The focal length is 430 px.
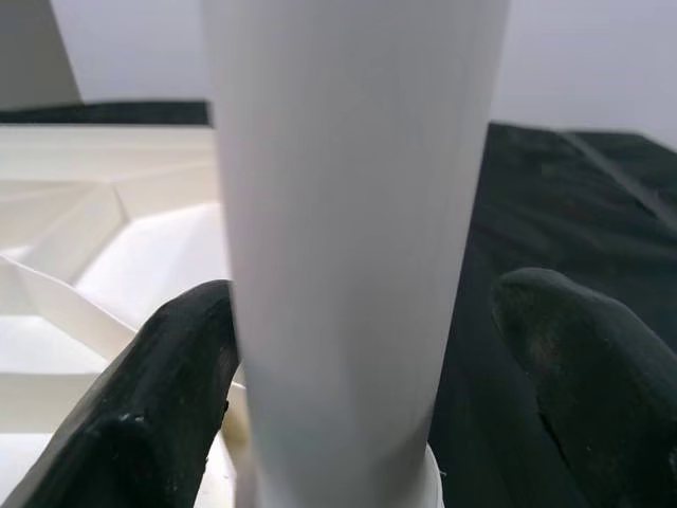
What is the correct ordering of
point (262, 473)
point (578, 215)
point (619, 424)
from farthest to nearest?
point (578, 215) → point (262, 473) → point (619, 424)

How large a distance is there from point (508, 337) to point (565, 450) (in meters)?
0.025

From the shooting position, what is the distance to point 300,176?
0.056 metres

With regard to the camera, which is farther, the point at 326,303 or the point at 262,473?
the point at 262,473

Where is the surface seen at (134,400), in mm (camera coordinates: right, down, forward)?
(-27, 20, 58)

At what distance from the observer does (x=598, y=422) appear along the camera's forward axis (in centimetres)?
6.4

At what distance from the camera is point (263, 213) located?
0.199ft

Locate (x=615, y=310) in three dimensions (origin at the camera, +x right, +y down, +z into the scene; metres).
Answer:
(0.046, 0.010, 0.071)

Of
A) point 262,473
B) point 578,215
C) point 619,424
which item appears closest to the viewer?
point 619,424

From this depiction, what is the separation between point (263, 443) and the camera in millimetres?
82

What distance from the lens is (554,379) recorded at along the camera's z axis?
0.074m

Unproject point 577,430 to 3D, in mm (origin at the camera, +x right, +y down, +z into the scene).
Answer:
(38, 29, 68)

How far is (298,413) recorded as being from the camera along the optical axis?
0.073 metres

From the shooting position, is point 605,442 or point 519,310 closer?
point 605,442

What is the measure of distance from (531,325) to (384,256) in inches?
1.61

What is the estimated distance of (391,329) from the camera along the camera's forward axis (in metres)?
0.067

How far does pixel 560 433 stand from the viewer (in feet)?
0.237

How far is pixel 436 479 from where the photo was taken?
11.2 centimetres

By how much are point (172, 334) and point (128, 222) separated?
25.3 centimetres

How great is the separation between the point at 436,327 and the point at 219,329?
0.043 meters

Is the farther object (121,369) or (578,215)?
(578,215)
